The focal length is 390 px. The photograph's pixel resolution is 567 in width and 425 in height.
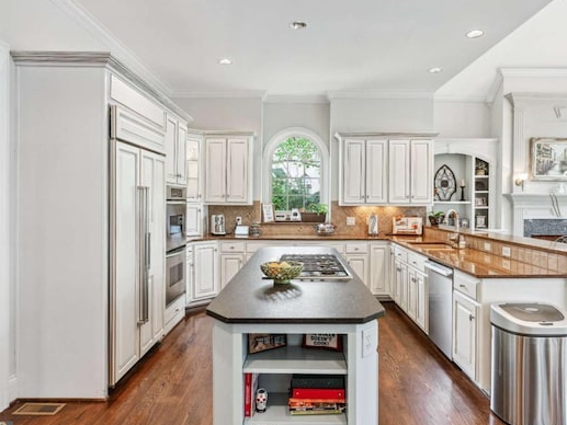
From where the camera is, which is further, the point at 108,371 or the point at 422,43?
the point at 422,43

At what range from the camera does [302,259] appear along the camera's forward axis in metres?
3.38

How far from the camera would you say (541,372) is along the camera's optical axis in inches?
92.8

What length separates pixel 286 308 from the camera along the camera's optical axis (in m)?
1.89

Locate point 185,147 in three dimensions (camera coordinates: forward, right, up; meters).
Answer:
(4.74, -1.16, 0.78)

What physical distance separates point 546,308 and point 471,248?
1732mm

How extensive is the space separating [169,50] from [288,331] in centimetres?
381

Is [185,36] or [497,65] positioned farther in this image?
[497,65]

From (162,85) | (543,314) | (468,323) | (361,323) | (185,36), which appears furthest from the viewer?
(162,85)

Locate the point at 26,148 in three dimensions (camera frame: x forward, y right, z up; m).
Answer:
(2.82, -1.80, 0.45)

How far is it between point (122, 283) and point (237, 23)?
2.56 m

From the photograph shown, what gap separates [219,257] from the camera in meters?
5.59

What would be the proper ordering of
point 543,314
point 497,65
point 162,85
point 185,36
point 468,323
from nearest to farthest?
point 543,314, point 468,323, point 185,36, point 162,85, point 497,65

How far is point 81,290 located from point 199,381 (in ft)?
3.73

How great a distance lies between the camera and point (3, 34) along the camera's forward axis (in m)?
2.79

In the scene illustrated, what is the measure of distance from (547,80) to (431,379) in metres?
6.40

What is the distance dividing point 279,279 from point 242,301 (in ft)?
1.44

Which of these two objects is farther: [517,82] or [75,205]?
[517,82]

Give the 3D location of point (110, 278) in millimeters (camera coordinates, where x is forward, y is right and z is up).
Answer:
(2930, -1268, -486)

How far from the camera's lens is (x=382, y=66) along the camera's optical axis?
16.1 feet

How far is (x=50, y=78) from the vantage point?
2811 mm

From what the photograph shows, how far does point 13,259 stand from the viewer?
2801 mm

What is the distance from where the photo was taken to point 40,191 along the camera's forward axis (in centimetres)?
282
